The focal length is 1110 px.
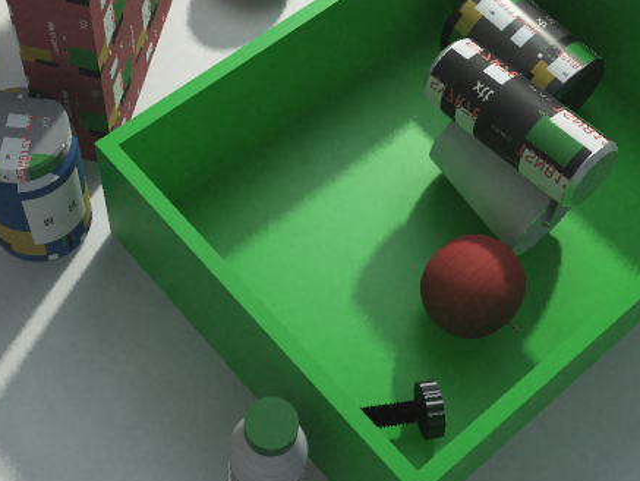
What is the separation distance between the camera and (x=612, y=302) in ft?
2.25

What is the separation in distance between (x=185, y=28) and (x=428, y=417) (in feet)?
1.27

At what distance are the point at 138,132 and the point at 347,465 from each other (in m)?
0.25

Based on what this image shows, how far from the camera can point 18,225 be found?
745mm

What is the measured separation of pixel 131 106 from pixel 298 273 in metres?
0.19

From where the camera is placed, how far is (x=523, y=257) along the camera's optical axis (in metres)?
0.83

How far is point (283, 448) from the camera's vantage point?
0.60 metres

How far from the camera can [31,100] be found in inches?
28.24

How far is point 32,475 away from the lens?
2.382 ft

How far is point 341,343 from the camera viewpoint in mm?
785

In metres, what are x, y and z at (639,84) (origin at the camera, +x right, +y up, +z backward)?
(0.250, 0.122, -0.879)

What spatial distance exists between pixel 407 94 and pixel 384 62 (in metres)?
0.04

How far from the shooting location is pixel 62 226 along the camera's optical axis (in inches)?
30.05

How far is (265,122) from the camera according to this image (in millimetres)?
841

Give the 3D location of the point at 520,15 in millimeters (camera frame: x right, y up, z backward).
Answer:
(152, 170, -843)

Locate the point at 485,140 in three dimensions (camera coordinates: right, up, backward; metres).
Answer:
(0.113, 0.068, -0.760)
